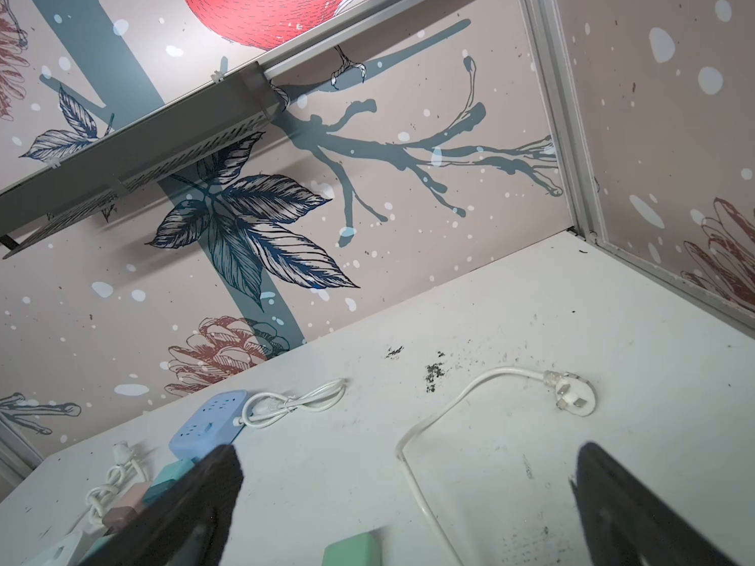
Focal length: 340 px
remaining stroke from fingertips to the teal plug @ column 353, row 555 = 3in
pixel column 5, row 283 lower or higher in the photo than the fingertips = higher
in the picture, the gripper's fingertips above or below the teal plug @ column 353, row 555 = above
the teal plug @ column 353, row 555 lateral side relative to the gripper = left
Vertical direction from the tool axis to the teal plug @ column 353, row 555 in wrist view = down
